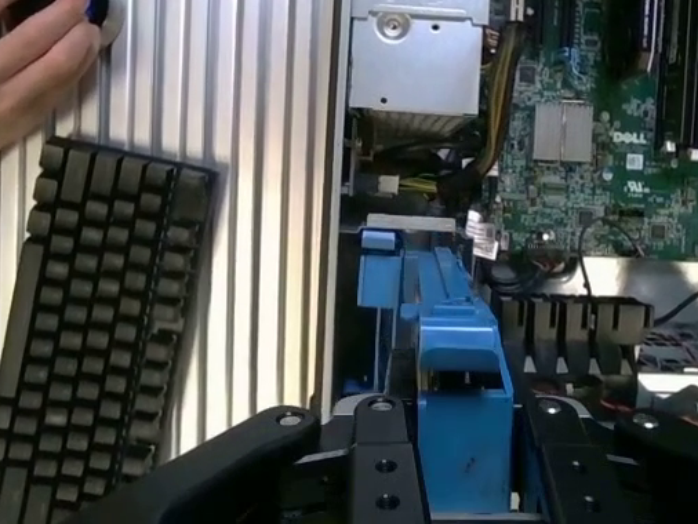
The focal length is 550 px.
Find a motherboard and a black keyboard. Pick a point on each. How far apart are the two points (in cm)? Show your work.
Motherboard: pixel (683, 97), depth ≈ 40.1 cm
Black keyboard: pixel (111, 258), depth ≈ 38.9 cm
Offset in the image plane ≈ 43.6 cm
Depth offset = 40.1 - 38.9 = 1.2 cm
Total distance = sqrt(offset in the image plane^2 + depth offset^2) = sqrt(43.6^2 + 1.2^2) = 43.6 cm
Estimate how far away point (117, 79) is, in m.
0.420
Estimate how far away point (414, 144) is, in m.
0.332
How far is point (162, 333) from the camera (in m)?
0.400
